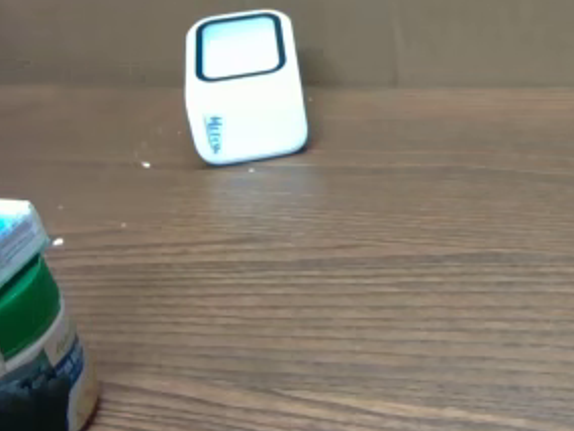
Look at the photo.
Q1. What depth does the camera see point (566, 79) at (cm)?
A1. approx. 55.4 centimetres

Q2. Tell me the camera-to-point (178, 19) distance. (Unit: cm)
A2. approx. 68.3 centimetres

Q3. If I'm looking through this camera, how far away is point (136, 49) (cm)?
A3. approx. 72.6 centimetres

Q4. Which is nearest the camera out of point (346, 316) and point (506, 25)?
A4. point (346, 316)

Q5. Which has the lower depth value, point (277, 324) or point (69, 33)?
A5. point (277, 324)

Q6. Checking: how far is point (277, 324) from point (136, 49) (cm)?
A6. approx. 45.1 centimetres

